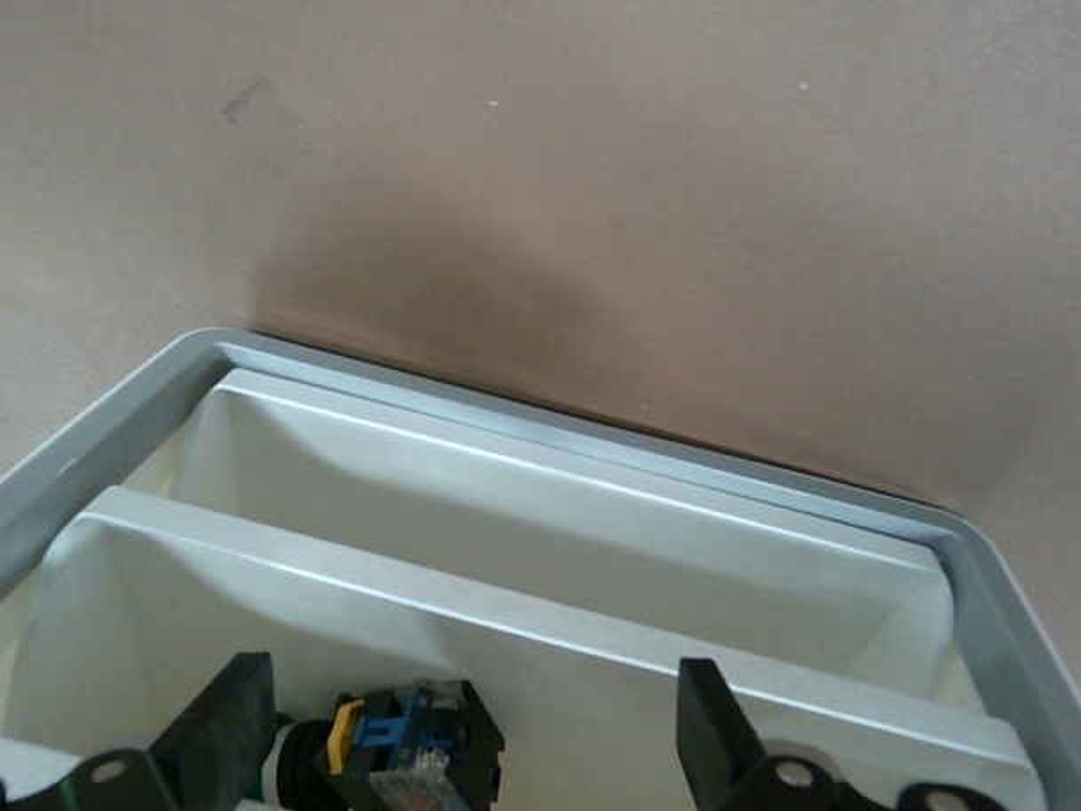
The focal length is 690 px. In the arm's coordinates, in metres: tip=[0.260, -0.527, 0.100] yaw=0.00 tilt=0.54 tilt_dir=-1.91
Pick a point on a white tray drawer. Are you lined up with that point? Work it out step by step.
White tray drawer: at (530, 625)
Where the gripper would land: (488, 642)
Error right in the picture ≈ 0.011 m
Error up in the picture ≈ 0.007 m
Picture right, in the arm's axes = (cos(yaw), sin(yaw)) = (cos(0.00), sin(0.00)) = (1.000, 0.000)
Picture up, in the arm's axes = (-sin(yaw), cos(yaw)) = (0.000, 1.000)
Move = error right · picture right + error up · picture up = 0.011 · (1.000, 0.000) + 0.007 · (0.000, 1.000) = (0.011, 0.007) m
Goal = tip + move = (0.260, -0.527) + (0.011, 0.007) = (0.271, -0.520) m
Distance to move = √(0.011² + 0.007²) = 0.013 m
Lined up (within 0.02 m)? 0.013 < 0.02, so yes
